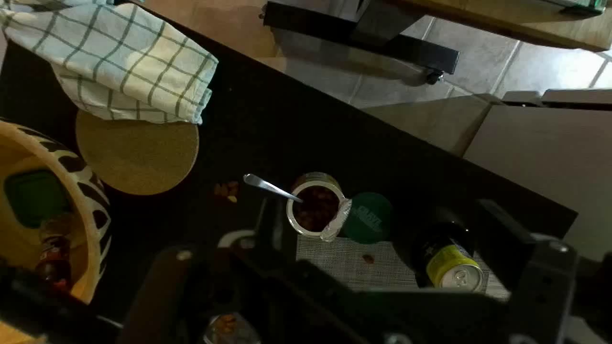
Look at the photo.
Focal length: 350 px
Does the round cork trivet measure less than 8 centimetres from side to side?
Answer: No
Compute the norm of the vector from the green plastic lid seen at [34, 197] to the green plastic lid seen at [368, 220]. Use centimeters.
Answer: ~51.8 centimetres
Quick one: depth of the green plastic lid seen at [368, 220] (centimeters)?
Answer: ~56.4 centimetres
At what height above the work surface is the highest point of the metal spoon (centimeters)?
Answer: ~10.8 centimetres
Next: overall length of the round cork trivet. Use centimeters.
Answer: ~17.2 centimetres
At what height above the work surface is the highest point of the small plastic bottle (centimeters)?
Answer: ~11.5 centimetres
